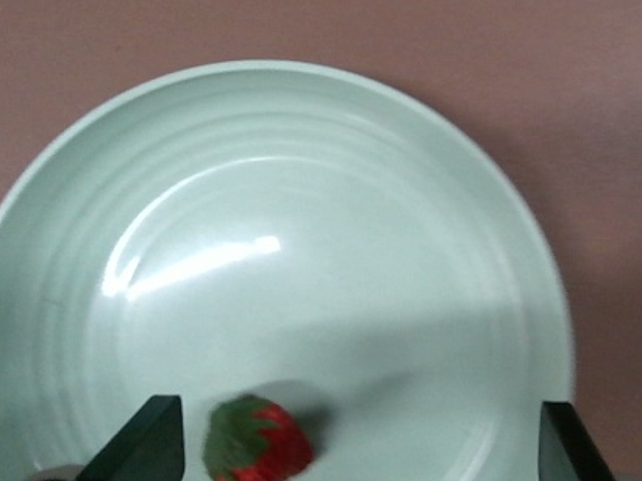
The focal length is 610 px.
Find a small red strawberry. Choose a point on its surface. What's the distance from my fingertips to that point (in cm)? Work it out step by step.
Where the fingertips would meet: at (362, 433), depth ≈ 16.4 cm
Small red strawberry: at (258, 447), depth ≈ 18.9 cm
Ahead = object depth - fingertip depth = 18.9 - 16.4 = 2.5 cm
Right of the fingertips ≈ -3.4 cm
Down from the fingertips ≈ 1.4 cm
Total distance = sqrt(ahead^2 + right^2 + down^2) = sqrt(2.5^2 + (-3.4)^2 + 1.4^2) = 4.4 cm
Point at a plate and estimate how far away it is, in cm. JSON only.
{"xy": [278, 230], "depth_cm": 21.3}
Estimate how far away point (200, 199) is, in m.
0.21
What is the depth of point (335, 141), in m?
0.21
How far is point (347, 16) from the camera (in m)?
0.22
